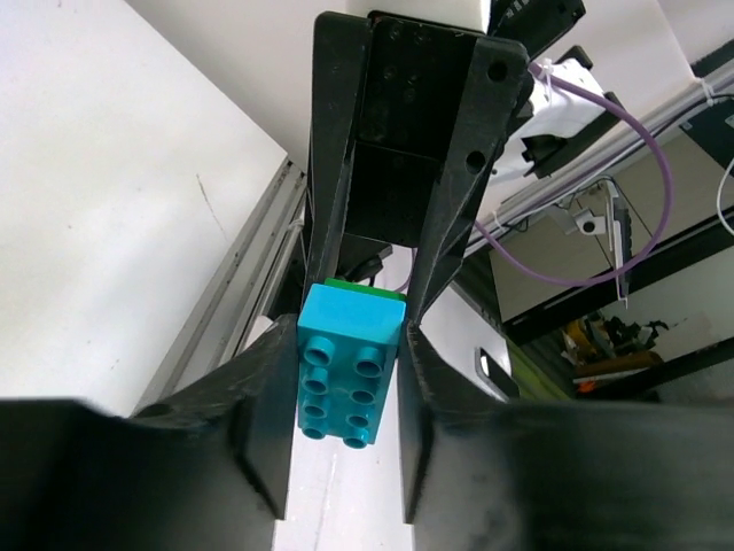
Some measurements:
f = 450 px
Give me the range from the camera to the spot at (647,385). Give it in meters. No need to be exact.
About 3.85 m.

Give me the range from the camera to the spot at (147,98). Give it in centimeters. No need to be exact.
About 58 cm.

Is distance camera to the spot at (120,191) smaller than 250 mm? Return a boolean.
False

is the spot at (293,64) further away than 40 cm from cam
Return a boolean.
True

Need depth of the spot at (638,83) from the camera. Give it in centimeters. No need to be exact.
About 68 cm.

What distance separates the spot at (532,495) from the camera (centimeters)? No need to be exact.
About 4 cm.

